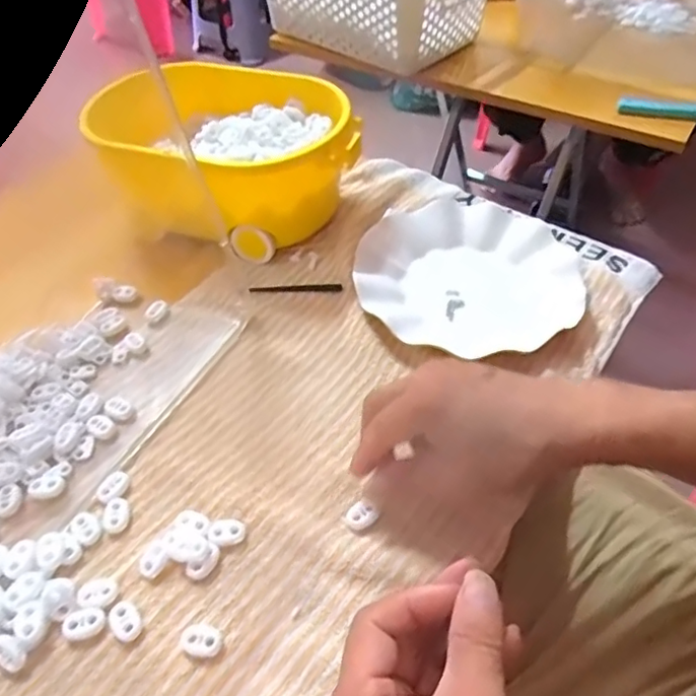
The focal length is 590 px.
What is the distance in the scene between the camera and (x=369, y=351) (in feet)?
1.504

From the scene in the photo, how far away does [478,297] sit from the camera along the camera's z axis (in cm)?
49.2

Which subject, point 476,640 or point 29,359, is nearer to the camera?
point 476,640

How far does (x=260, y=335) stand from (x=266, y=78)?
265 millimetres

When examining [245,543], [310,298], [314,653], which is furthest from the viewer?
[310,298]

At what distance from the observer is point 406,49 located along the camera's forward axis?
757 millimetres

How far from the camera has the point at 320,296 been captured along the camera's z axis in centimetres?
50.3

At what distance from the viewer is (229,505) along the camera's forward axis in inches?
14.88

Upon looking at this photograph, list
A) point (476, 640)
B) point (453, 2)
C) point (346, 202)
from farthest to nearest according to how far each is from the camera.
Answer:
point (453, 2)
point (346, 202)
point (476, 640)

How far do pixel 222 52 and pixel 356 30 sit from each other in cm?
152.6

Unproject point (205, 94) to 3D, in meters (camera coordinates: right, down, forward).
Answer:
(-0.146, -0.259, 0.605)

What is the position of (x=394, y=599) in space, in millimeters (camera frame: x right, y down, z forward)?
(20, 111, 261)

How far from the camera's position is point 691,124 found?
0.712 m

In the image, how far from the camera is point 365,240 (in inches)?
20.12

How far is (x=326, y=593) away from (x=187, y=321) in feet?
0.820

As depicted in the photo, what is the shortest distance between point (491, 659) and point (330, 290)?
332 mm

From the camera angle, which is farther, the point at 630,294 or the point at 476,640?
the point at 630,294

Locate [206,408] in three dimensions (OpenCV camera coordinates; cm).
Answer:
(-10.4, 4.4, 43.4)

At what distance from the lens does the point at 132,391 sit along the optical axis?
0.444 meters

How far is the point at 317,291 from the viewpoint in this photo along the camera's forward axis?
0.507 metres

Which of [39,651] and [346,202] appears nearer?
[39,651]

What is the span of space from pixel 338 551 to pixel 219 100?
468 mm

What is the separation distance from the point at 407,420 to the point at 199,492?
15.5 cm
